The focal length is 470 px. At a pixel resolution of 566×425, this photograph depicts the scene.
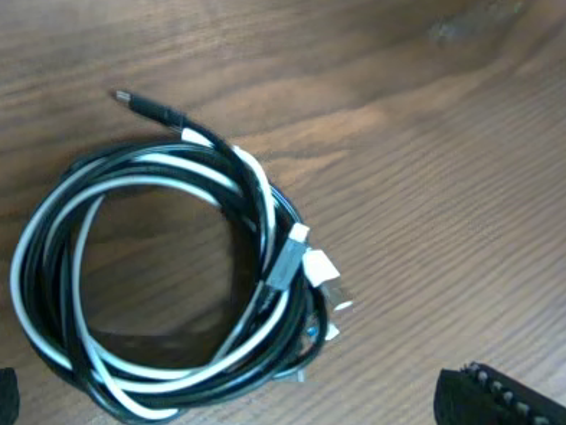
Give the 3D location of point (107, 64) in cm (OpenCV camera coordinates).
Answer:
(-8.3, -7.0, 21.3)

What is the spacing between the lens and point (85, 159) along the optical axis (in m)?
0.184

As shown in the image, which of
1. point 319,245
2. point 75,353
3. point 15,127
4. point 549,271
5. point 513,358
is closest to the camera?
point 75,353

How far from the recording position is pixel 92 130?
0.658 feet

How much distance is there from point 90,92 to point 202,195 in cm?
7.0

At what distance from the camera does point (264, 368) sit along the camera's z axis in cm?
17.2

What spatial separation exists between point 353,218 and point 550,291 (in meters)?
0.121

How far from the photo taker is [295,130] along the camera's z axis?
240 mm

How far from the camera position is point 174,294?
0.631 ft

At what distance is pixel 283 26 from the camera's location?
0.258 m

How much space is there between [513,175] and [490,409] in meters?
0.229

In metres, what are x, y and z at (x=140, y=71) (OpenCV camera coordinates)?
(-0.068, -0.067, 0.218)

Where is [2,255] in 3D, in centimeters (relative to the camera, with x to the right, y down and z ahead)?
(-11.0, 1.7, 17.1)

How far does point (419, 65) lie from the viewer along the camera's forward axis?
0.939ft

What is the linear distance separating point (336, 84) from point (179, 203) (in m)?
0.112

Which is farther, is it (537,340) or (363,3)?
(363,3)

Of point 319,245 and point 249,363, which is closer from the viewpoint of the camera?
point 249,363

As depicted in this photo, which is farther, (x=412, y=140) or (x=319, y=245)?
(x=412, y=140)

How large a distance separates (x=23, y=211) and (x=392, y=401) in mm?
180

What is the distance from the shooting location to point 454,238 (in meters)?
0.256

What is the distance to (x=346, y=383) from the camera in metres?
0.209

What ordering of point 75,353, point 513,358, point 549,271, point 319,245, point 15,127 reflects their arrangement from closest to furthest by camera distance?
point 75,353
point 15,127
point 319,245
point 513,358
point 549,271

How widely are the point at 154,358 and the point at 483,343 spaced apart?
0.162 m
